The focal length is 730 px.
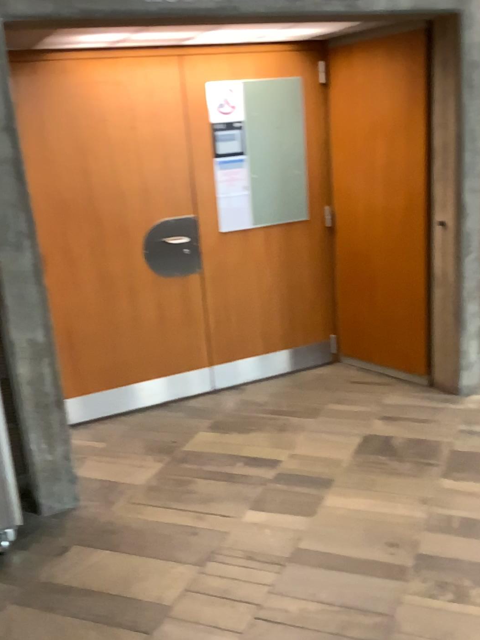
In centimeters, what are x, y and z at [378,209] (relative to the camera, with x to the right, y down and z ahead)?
(84, -67, 445)

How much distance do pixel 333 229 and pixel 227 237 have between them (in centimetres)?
75

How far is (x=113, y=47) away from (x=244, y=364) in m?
2.08

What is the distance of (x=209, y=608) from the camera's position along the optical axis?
8.23 feet

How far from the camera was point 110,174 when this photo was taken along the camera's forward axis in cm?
416

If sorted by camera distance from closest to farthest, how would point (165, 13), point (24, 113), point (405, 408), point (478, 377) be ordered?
point (165, 13) → point (24, 113) → point (405, 408) → point (478, 377)

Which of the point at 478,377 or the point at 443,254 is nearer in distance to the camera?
the point at 443,254

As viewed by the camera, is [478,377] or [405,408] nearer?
[405,408]

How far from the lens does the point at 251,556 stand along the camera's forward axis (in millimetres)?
2805

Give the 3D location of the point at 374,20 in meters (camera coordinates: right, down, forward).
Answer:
(0.67, -1.49, 3.68)

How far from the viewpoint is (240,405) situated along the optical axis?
14.6 ft

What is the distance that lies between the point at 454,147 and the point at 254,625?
9.02ft

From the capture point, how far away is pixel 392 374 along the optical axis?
4.65 metres

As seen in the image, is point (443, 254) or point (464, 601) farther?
point (443, 254)

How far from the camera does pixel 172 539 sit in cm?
298

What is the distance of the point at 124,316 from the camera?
4.38 metres

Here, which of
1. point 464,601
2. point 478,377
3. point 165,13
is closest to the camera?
point 464,601

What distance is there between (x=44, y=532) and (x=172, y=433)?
44.8 inches

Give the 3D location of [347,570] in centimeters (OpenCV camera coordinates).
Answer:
(40, 93, 266)

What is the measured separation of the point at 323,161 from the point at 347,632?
3196 millimetres

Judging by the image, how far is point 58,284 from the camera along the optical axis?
13.7 ft

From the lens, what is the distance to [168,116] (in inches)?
167

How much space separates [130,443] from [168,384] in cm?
68
